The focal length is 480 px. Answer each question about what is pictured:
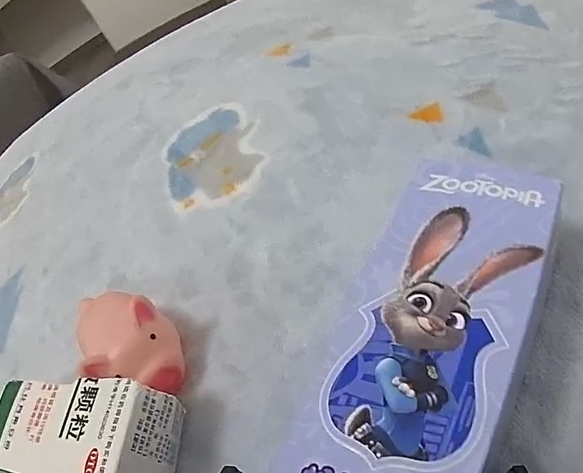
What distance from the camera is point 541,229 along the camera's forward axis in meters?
0.111

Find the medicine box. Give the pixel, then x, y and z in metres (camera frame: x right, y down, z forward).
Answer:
[86, 444], at (-0.065, 0.058, 0.126)

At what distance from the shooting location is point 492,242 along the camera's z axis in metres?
0.114

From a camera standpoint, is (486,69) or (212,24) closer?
(486,69)

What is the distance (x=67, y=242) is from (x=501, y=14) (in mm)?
283

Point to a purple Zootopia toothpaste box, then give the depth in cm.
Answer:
(412,413), 9.4 cm

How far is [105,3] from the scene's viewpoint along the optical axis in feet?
5.614

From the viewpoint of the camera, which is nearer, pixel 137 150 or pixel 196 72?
pixel 137 150

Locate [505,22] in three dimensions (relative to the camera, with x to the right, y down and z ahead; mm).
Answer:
(116, -136, 245)

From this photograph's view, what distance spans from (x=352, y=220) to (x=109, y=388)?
0.338 ft

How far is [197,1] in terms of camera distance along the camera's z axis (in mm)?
1799

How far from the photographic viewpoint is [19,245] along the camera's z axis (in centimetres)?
28.4

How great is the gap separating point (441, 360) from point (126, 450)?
3.56 inches

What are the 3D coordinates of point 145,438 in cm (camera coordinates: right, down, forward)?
(-4.5, 5.6, 12.7)

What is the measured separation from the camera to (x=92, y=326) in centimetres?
16.3

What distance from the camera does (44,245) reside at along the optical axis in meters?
0.265

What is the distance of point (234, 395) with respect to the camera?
5.87 inches

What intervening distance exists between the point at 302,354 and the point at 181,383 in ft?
0.151

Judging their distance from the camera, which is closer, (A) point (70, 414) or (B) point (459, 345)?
(B) point (459, 345)

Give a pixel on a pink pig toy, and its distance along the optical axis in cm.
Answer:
(133,343), 15.0 cm
